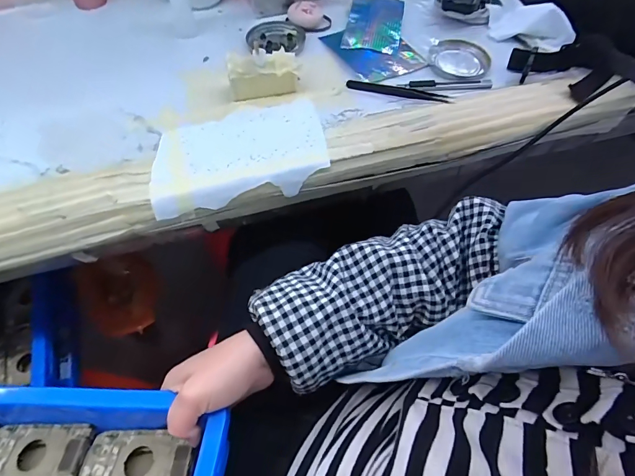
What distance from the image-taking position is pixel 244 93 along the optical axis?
44.4 centimetres

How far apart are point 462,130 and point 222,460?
39.6 cm

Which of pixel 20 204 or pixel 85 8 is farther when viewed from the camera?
pixel 85 8

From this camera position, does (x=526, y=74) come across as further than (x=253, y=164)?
Yes

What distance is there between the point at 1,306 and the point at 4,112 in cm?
27.3

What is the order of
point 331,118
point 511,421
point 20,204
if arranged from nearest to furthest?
point 511,421
point 20,204
point 331,118

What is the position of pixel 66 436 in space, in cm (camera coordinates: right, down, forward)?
(-22.1, 17.4, 34.3)

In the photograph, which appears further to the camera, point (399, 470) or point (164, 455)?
point (164, 455)

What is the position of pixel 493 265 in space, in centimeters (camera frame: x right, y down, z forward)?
(15.3, 2.4, 32.7)

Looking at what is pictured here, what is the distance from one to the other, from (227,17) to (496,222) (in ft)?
1.584

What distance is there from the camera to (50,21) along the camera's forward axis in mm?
545

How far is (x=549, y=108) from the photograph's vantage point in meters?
0.440

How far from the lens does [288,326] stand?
1.005 ft

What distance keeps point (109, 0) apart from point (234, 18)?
0.195 metres

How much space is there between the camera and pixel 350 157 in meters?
0.405

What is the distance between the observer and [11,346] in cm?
52.0

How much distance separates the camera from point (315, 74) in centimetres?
46.3

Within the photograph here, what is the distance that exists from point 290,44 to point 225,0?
0.173 m

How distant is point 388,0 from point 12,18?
21.24 inches

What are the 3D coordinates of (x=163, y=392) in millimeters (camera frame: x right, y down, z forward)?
(-125, 125, 313)

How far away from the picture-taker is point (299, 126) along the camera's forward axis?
0.429m

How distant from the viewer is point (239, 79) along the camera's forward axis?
0.427 m

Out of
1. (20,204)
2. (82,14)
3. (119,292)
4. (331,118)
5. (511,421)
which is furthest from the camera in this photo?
(119,292)
